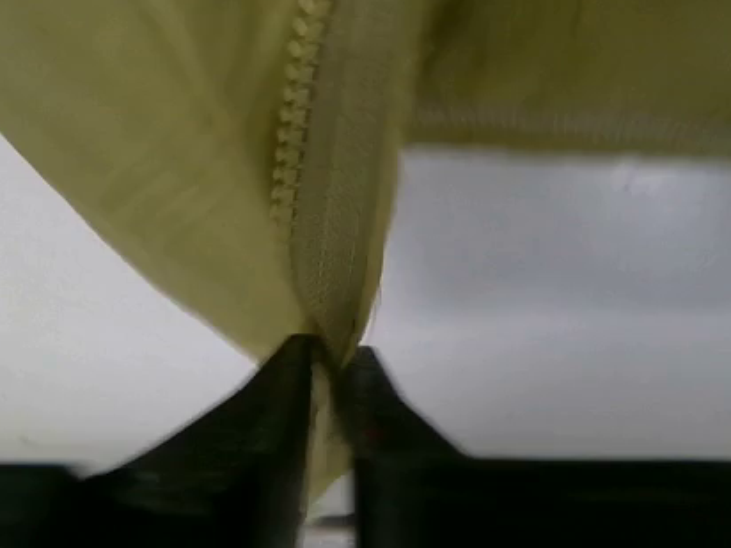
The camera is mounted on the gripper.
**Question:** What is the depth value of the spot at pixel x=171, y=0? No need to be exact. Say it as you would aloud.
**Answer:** Seventeen centimetres.

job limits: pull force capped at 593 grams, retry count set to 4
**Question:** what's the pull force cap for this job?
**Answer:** the pull force is capped at 593 grams.

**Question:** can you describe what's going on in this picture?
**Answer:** a dark two-fingered gripper is pinching a piece of yellowish-green fabric that has a zipper strip along it. more of the same coloured cloth is at the top right, and everything is over a plain pale surface. the image is a bit blurry, especially near the bottom.

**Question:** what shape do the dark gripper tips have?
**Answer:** they taper inward to narrow, blunt ends that meet around the material.

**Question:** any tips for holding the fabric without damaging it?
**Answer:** grip it firmly but gently by the edge, and avoid yanking so the cloth and stitching don't get strained.

